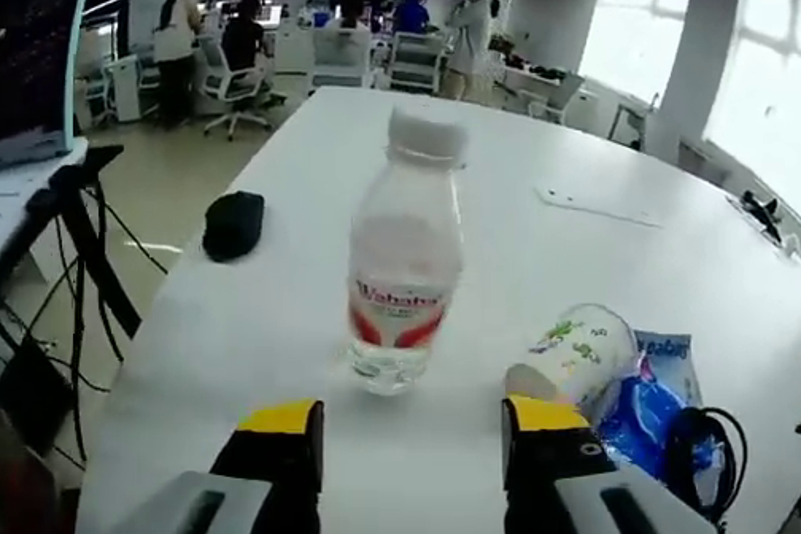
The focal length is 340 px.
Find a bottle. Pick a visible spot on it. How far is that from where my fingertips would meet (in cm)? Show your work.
Where the fingertips would meet: pixel (406, 383), depth ≈ 12.4 cm
Bottle: pixel (406, 232), depth ≈ 13.2 cm
Ahead = object depth - fingertip depth = 13.2 - 12.4 = 0.8 cm
Right of the fingertips ≈ 0.0 cm
Down from the fingertips ≈ -5.9 cm
Total distance = √(ahead² + right² + down²) = √(0.8² + 0.0² + (-5.9)²) = 6.0 cm
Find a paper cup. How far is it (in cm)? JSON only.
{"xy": [585, 352], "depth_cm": 18.9}
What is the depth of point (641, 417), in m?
0.182
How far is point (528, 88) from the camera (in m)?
2.938
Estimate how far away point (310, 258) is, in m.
0.305
